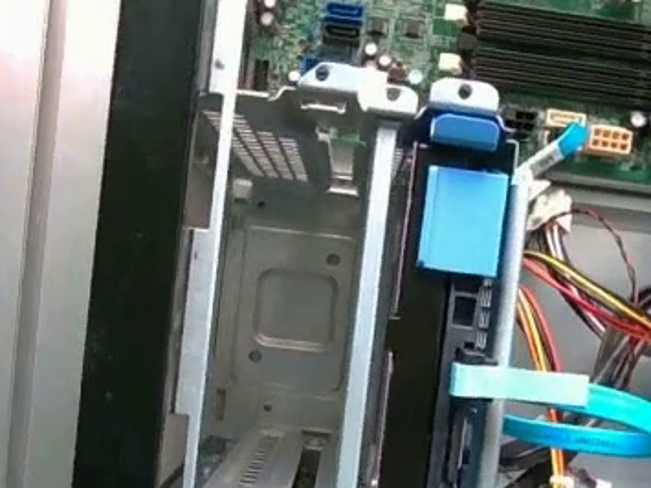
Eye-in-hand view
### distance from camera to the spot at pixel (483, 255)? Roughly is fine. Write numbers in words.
Eighteen centimetres.

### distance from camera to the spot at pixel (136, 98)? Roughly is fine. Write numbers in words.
Seventeen centimetres.

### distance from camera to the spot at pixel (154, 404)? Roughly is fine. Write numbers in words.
Seventeen centimetres.

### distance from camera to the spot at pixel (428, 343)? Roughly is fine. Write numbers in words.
Nineteen centimetres.

